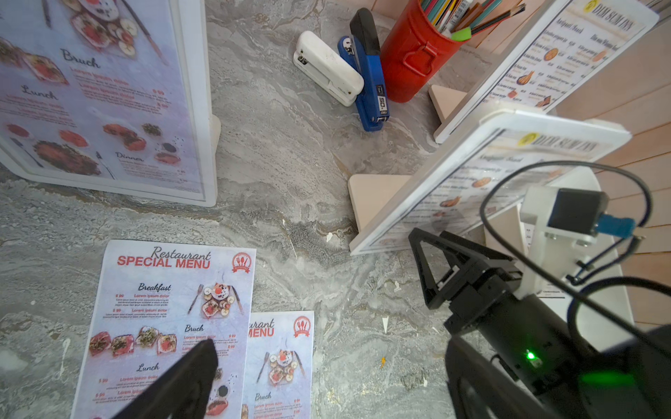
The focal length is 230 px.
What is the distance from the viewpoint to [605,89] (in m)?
0.542

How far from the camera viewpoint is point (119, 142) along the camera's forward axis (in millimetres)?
184

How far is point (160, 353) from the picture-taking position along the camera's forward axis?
0.738 feet

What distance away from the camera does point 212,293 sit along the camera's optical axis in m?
0.248

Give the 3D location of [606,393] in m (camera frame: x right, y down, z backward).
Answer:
(0.169, 0.102, -0.143)

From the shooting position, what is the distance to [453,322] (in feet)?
0.689

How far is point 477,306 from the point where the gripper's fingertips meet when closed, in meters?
0.162

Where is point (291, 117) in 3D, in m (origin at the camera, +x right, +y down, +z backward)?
(-0.053, -0.124, -0.322)

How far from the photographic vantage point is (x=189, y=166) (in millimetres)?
207

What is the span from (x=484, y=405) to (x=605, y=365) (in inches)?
6.28

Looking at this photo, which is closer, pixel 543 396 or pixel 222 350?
pixel 543 396

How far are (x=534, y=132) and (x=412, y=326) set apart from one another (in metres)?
0.253

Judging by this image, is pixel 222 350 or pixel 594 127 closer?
pixel 594 127

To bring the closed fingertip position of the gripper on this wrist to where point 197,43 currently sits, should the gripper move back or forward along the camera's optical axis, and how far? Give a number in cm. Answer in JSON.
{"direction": "forward", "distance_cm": 3.4}

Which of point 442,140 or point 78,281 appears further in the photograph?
point 442,140

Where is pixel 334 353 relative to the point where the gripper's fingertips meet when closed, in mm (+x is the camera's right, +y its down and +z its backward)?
(5, 104, -184)

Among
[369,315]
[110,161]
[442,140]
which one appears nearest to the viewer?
[110,161]

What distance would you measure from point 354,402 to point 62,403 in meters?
0.272

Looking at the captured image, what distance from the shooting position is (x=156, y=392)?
6.7cm

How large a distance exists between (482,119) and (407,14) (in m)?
0.242

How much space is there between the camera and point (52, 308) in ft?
0.675

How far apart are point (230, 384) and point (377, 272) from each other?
204 millimetres

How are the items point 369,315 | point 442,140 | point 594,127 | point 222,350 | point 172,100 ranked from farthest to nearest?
point 442,140 > point 369,315 > point 222,350 > point 594,127 > point 172,100

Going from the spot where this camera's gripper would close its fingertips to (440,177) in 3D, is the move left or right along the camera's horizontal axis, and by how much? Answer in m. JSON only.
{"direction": "right", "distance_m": 0.090}

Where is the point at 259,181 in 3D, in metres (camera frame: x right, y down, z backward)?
(-0.087, -0.038, -0.290)

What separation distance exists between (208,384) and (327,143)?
292 millimetres

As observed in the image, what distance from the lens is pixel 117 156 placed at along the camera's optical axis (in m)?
0.197
